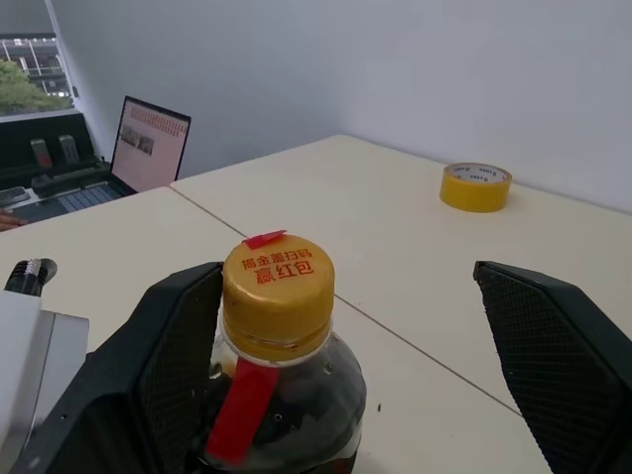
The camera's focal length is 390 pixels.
does point [279, 399] sit closer to the lens than point [564, 191] does
Yep
Tell me if point [278, 438] is beyond 48mm from the camera.
Yep
Point [413, 338] — depth (mm)?
Approximately 318mm.
Give an estimate of the distance between point [394, 349] and point [413, 338]. (Unit: mm)
They're about 21mm apart.
i need the depth for point [394, 349]
(Unit: mm)
Looks like 307mm.
Distance of point [291, 296] from the lens (mm)?
Somewhere near 93mm.
